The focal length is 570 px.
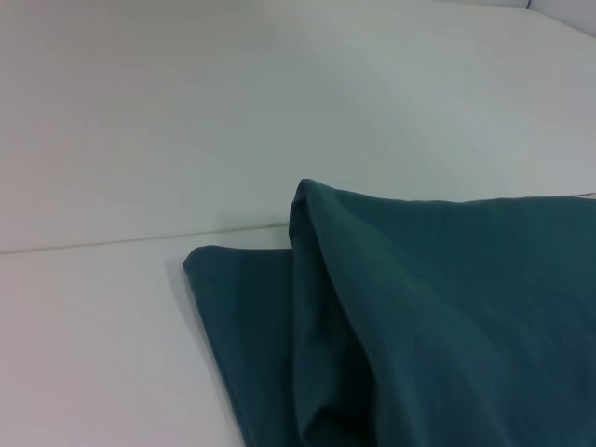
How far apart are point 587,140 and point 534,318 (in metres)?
0.329

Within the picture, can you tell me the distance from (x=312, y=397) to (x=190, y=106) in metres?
0.313

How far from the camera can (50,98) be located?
459 millimetres

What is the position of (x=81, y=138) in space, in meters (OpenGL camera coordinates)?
(-0.153, 0.065, -0.416)

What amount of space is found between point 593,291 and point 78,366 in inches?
12.00

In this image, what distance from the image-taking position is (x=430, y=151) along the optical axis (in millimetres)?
494

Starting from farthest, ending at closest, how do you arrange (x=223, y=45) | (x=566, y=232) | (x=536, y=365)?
(x=223, y=45)
(x=566, y=232)
(x=536, y=365)

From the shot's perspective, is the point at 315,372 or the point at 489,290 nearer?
the point at 315,372

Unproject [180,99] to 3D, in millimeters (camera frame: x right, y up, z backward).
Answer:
(-98, 113, -499)

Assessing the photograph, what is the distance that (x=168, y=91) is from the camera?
0.508 metres

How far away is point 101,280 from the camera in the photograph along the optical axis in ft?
0.985

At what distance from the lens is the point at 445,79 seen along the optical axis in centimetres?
66.2

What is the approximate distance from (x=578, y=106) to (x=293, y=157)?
0.403m

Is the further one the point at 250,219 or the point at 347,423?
the point at 250,219

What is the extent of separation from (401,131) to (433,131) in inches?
1.34

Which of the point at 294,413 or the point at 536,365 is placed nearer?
the point at 294,413

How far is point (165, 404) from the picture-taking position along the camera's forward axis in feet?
0.803

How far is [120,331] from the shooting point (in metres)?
0.275

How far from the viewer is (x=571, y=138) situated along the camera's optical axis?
0.576 metres

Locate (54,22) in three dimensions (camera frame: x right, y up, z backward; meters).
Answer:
(-0.247, 0.214, -0.598)

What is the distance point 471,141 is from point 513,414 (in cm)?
31.7

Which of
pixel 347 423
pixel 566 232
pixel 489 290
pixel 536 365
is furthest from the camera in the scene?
pixel 566 232

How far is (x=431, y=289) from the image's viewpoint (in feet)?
1.080
